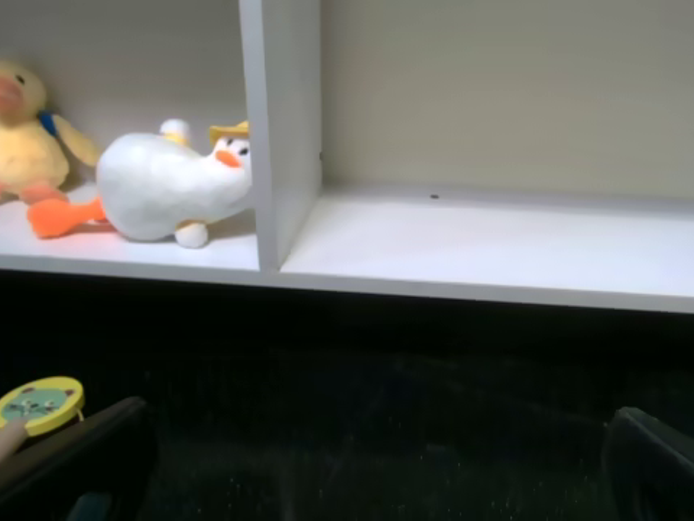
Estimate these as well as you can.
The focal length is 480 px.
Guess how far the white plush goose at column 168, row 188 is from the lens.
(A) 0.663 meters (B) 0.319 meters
B
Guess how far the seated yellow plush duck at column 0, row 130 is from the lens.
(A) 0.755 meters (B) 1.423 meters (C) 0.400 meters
C
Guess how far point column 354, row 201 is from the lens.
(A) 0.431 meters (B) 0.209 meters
A
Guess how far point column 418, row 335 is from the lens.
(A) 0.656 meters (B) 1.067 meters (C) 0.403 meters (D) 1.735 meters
C
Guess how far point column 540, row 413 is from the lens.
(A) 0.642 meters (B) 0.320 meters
B
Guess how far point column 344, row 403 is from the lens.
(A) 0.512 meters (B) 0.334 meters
B
